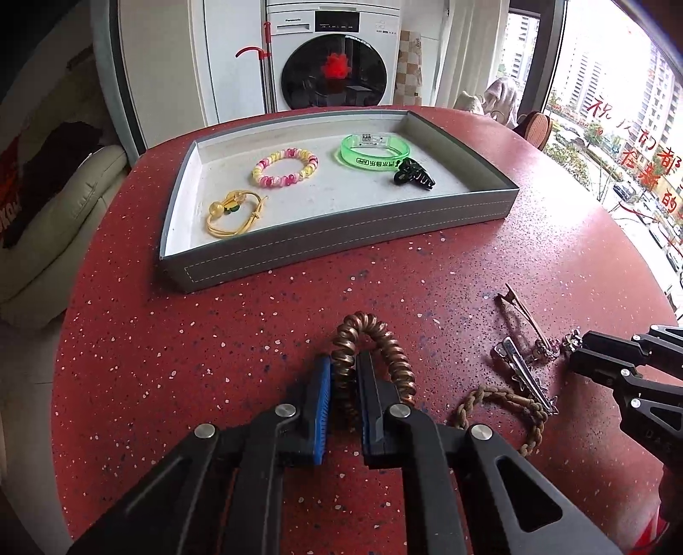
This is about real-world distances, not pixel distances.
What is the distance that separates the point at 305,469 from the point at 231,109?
1.346 metres

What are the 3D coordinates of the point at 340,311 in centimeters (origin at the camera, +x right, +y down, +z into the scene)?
(-0.2, 1.1, 15.7)

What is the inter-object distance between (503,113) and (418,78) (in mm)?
619

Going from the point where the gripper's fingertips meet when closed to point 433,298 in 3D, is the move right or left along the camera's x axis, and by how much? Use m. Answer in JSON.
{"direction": "right", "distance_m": 0.058}

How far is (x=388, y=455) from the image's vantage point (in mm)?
63

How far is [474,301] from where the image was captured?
0.163m

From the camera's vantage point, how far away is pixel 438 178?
0.803 ft

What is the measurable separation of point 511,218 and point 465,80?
3.748 feet

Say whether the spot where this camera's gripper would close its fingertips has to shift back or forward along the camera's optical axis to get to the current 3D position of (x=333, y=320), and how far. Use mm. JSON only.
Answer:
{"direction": "forward", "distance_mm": 22}

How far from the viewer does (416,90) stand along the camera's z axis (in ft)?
3.516

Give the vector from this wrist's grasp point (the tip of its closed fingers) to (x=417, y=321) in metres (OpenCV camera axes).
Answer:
(0.044, -0.017, 0.023)

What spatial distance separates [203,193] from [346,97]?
1.155 m

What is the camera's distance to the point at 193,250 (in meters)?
0.133

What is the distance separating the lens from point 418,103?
1133mm

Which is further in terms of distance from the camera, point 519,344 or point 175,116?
point 175,116

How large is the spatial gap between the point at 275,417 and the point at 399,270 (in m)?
0.130

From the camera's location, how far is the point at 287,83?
88.2cm

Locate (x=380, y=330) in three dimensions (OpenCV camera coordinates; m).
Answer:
(0.018, 0.020, 0.132)

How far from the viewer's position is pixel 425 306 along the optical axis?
0.524 ft

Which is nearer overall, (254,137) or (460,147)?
(460,147)

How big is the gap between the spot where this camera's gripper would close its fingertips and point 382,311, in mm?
42

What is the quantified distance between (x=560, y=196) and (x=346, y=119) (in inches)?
12.90

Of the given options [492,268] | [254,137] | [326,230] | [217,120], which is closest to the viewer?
[326,230]

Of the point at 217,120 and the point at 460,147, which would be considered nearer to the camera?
the point at 460,147

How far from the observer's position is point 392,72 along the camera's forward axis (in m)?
0.947

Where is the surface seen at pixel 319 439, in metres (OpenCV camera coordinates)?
(-0.007, 0.043, 0.068)

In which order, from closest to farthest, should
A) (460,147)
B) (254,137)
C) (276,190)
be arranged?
1. (276,190)
2. (460,147)
3. (254,137)
